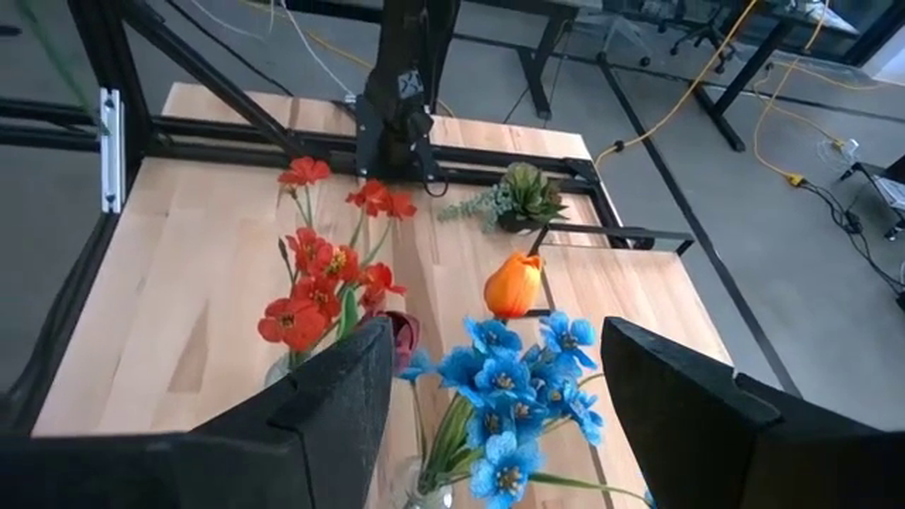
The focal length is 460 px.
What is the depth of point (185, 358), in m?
0.50
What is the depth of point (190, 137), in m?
0.69
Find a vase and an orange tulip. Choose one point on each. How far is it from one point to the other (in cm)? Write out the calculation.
Vase: at (410, 468), depth ≈ 36.4 cm
Orange tulip: at (514, 283), depth ≈ 28.6 cm
Gap across the image ≈ 17.0 cm
Depth gap = 36.4 - 28.6 = 7.8 cm
Total distance = √(gap across the image² + depth gap²) = √(17.0² + 7.8²) = 18.7 cm
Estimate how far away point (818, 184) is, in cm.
294.2
